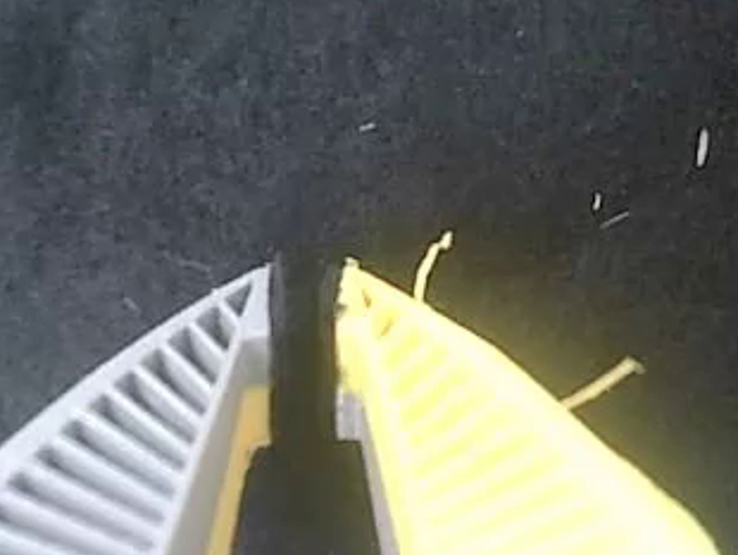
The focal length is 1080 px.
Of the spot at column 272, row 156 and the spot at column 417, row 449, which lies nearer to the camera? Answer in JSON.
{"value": "spot at column 417, row 449"}
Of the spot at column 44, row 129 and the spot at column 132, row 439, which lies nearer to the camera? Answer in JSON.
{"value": "spot at column 132, row 439"}
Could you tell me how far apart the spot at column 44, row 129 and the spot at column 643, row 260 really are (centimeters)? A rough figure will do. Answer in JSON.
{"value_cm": 7}
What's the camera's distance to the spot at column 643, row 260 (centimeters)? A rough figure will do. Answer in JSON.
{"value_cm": 13}
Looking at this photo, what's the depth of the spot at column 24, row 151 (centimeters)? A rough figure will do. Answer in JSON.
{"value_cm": 13}
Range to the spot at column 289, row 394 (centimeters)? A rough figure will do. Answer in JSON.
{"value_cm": 13}
